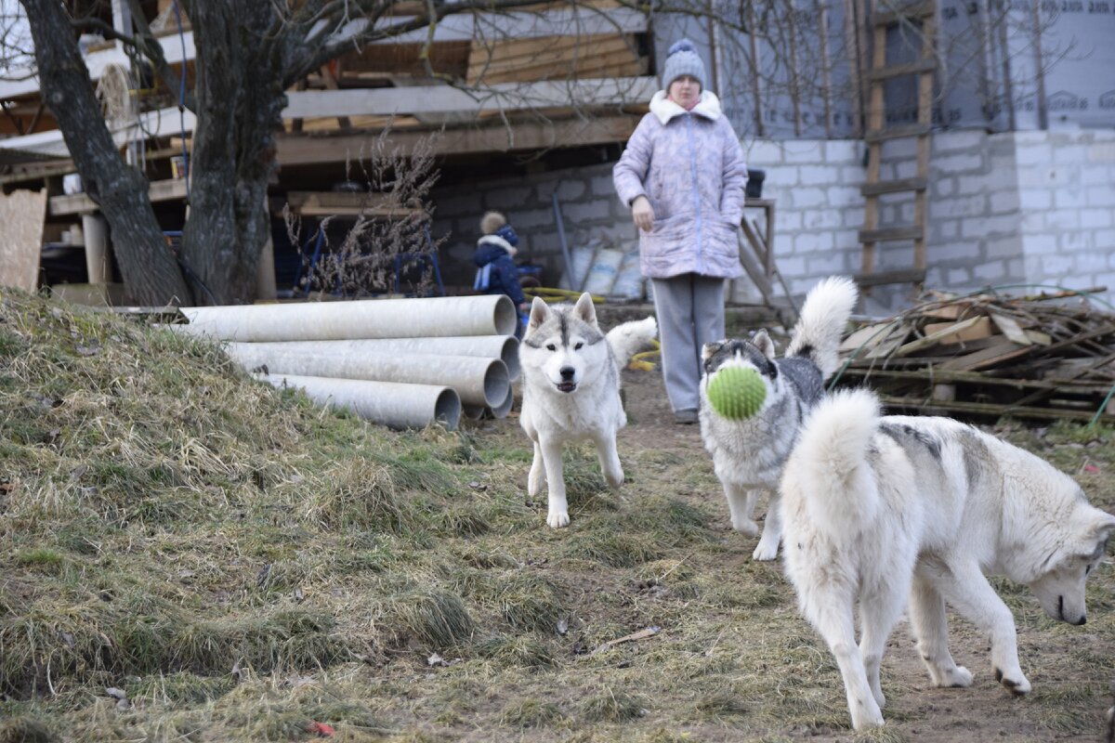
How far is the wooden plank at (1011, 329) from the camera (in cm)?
1757.8
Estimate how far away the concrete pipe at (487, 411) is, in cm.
1646.9
